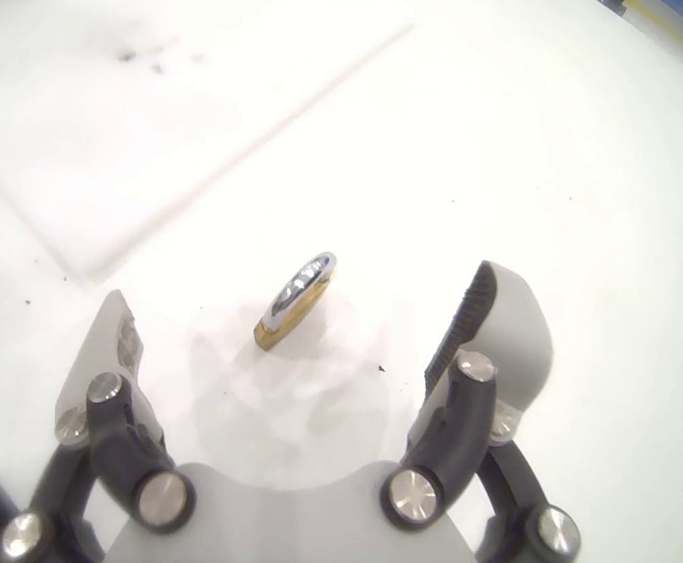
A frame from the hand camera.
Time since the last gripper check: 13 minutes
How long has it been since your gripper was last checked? 13 minutes
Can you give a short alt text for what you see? A robot gripper reaches over a white surface towards a small shiny silver and gold object.
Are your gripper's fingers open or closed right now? They are open, with a wide gap between them.
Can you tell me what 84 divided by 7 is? It's 12.
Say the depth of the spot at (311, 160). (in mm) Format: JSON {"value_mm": 204}
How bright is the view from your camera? It is very bright, with the white surface looking almost washed out.
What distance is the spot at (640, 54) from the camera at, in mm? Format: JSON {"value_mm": 307}
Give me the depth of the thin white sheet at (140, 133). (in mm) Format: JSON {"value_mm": 182}
